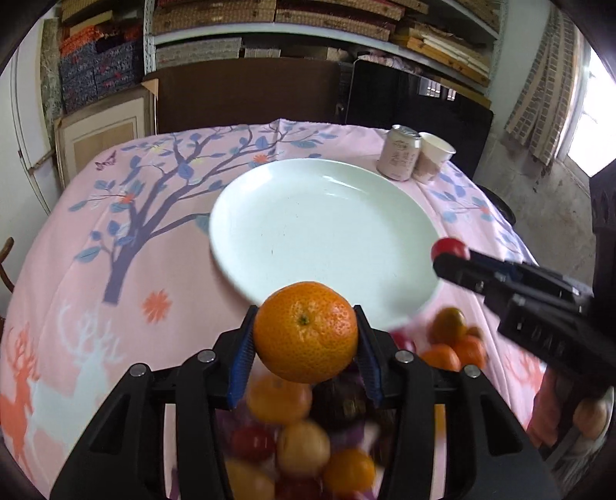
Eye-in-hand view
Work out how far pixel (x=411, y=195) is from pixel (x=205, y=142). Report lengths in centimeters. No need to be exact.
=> Roughly 39 cm
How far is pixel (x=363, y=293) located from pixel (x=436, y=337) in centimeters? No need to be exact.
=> Roughly 9 cm
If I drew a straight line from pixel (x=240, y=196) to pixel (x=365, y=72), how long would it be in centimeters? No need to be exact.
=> Roughly 94 cm
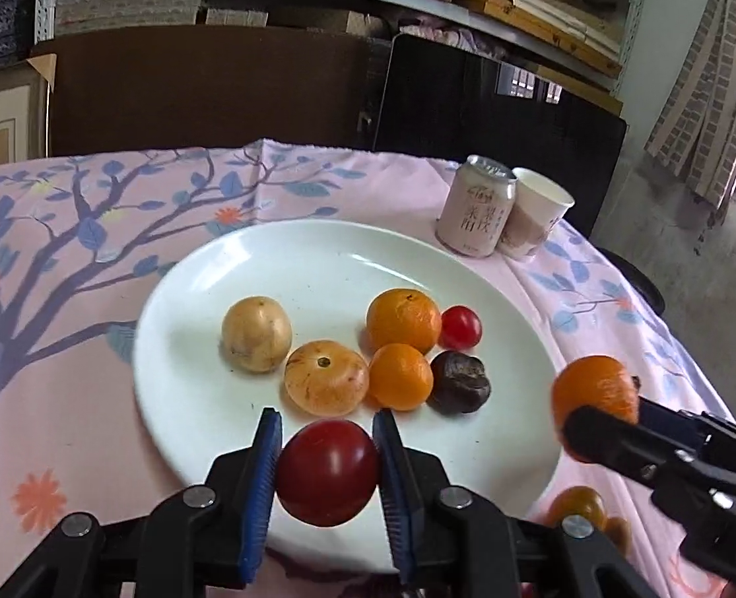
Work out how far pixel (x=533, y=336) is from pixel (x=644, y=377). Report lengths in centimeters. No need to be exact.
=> Roughly 15 cm
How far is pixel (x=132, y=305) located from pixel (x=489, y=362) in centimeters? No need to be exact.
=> Roughly 25 cm
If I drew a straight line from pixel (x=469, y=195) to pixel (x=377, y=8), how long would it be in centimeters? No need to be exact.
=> Roughly 100 cm
